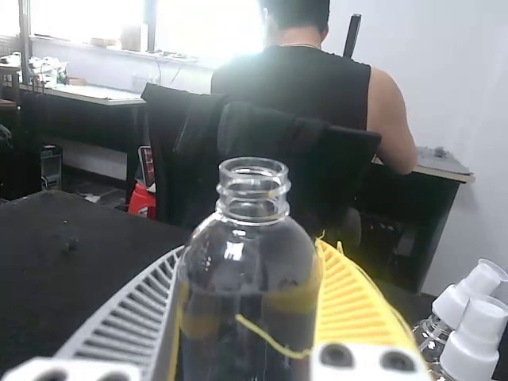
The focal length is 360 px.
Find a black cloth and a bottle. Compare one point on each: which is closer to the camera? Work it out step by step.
Black cloth: pixel (71, 250), depth ~ 42.3 cm
Bottle: pixel (249, 273), depth ~ 9.6 cm
Compare the depths: 9.6 < 42.3
Closer to the camera: bottle
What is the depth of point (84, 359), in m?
0.074
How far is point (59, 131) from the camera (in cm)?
196.4
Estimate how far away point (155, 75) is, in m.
2.059
